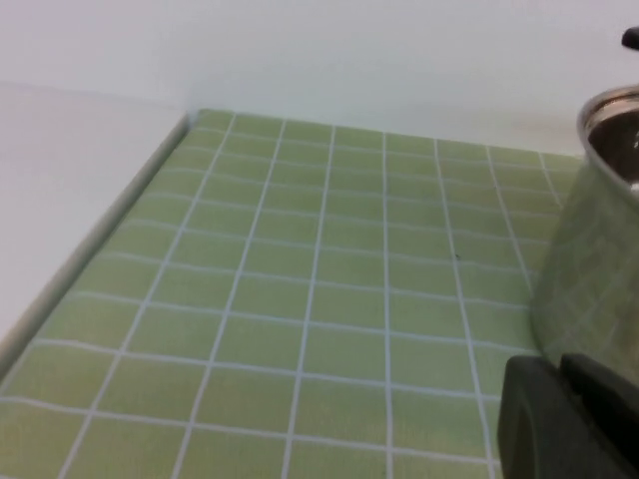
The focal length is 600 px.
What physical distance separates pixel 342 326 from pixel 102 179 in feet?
0.836

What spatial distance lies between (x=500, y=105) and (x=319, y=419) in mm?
392

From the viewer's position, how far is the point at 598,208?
28.4cm

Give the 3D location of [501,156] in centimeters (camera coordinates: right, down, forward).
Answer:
(17.5, -8.3, 58.2)

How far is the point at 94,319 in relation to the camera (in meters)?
0.359

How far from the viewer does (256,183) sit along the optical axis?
50.8 centimetres

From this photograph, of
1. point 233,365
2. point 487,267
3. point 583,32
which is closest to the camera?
point 233,365

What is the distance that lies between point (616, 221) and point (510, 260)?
170 millimetres

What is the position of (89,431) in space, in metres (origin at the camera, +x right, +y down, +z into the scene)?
(-0.113, 0.093, 0.294)

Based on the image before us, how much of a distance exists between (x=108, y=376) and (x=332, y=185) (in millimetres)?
258

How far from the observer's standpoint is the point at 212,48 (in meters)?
0.589

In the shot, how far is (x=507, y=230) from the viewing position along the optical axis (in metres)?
0.473

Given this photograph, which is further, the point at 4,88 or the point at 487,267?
the point at 4,88

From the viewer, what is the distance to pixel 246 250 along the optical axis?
16.81 inches

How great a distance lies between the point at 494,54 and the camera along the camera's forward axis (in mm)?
554

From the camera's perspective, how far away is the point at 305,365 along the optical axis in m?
0.340

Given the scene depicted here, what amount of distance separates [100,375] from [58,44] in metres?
0.423

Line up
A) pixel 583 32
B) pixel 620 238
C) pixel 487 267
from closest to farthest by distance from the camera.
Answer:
pixel 620 238, pixel 487 267, pixel 583 32

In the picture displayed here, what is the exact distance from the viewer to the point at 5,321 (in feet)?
1.157

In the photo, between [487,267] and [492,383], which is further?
[487,267]

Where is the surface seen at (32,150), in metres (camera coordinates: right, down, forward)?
(-0.253, -0.081, 0.528)

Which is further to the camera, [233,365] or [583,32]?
[583,32]

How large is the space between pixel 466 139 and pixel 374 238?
8.31 inches
